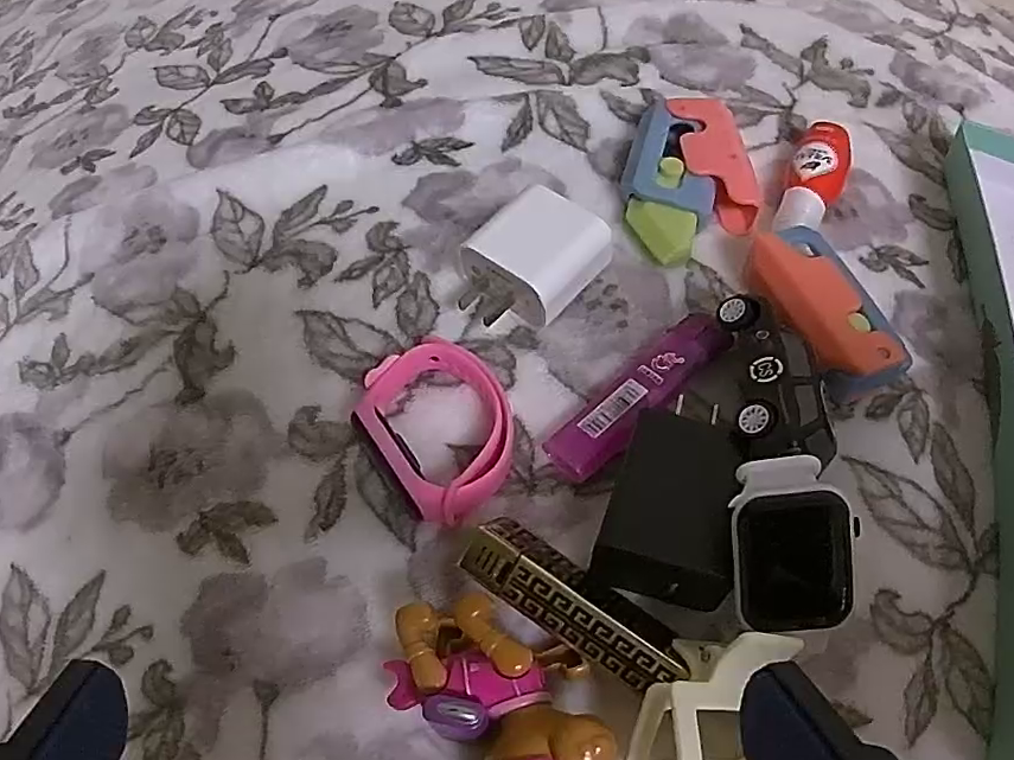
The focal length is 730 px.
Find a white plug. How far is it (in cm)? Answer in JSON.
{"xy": [540, 251], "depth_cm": 25.2}
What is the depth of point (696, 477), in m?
0.206
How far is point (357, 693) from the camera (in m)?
0.219
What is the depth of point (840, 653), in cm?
19.9
